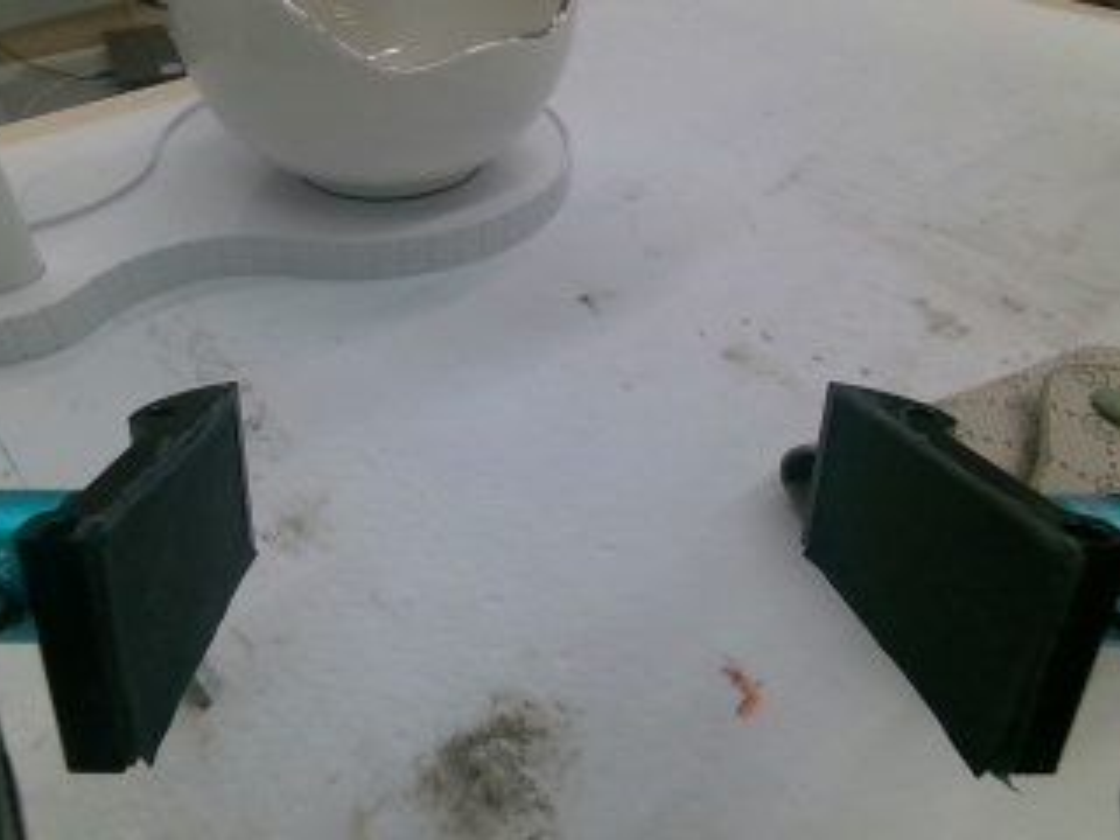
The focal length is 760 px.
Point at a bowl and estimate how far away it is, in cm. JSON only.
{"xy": [376, 92], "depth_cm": 22.4}
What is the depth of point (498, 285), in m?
0.26
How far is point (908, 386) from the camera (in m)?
0.23
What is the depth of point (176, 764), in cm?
14.4
